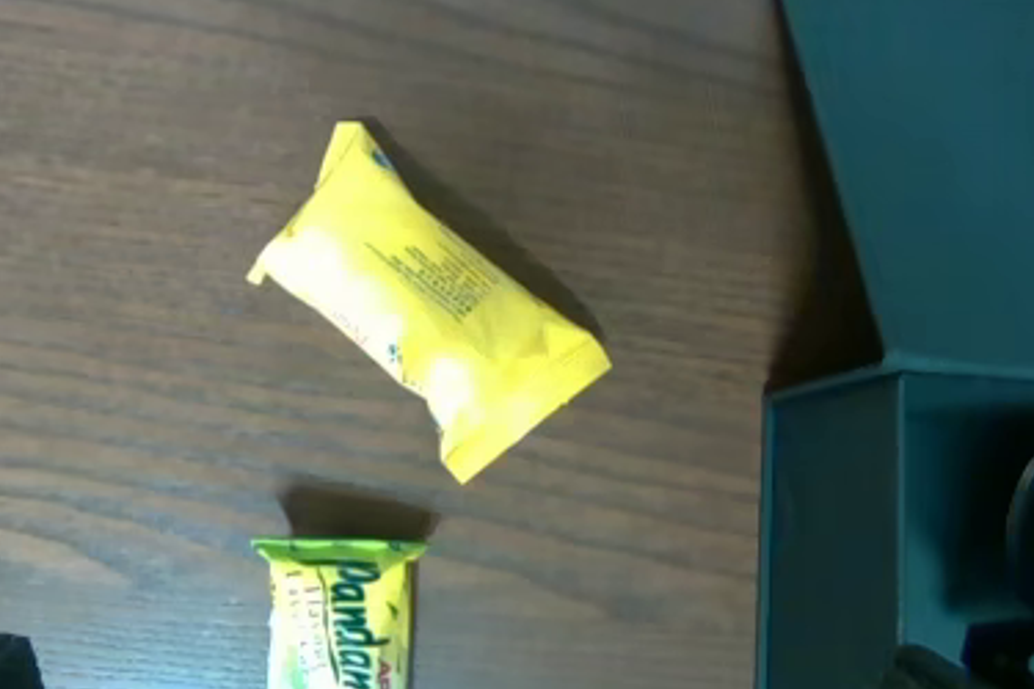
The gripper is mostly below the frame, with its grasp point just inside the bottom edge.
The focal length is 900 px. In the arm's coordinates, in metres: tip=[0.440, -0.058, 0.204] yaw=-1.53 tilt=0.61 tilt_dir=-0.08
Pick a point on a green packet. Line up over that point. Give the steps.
Green packet: pixel (340, 580)
Going straight down, the gripper lands at: (392, 563)
Error right in the image ≈ -0.016 m
Error up in the image ≈ -0.005 m
Image right, in the arm's axes = (cos(yaw), sin(yaw)) = (cos(-1.53), sin(-1.53)) = (0.041, -0.999)
Image up, in the arm's axes = (-sin(yaw), cos(yaw)) = (0.999, 0.041)
Move = error right × image right + error up × image up = -0.016 × (0.041, -0.999) + (-0.005) × (0.999, 0.041) = (-0.006, 0.016) m
New position = tip + move = (0.440, -0.058) + (-0.006, 0.016) = (0.434, -0.042) m
Distance to move = √((-0.006)² + 0.016²) = 0.017 m
Lined up already (within 0.02 m)? 0.017 < 0.02, so yes
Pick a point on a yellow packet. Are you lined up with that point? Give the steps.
Yellow packet: pixel (470, 340)
Going straight down, the gripper lands at: (392, 563)
Error right in the image ≈ 0.022 m
Error up in the image ≈ 0.069 m
Image right, in the arm's axes = (cos(yaw), sin(yaw)) = (cos(-1.53), sin(-1.53)) = (0.041, -0.999)
Image up, in the arm's axes = (-sin(yaw), cos(yaw)) = (0.999, 0.041)
Move = error right × image right + error up × image up = 0.022 × (0.041, -0.999) + 0.069 × (0.999, 0.041) = (0.070, -0.019) m
New position = tip + move = (0.440, -0.058) + (0.070, -0.019) = (0.510, -0.077) m
Distance to move = √(0.070² + (-0.019)²) = 0.073 m
Lined up (within 0.02 m)? 0.073 ≥ 0.02, so no
